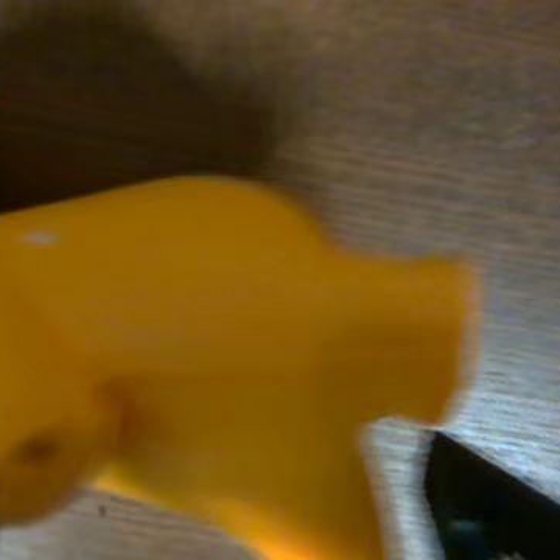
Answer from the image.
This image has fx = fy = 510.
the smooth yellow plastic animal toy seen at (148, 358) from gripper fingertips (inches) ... 1.2
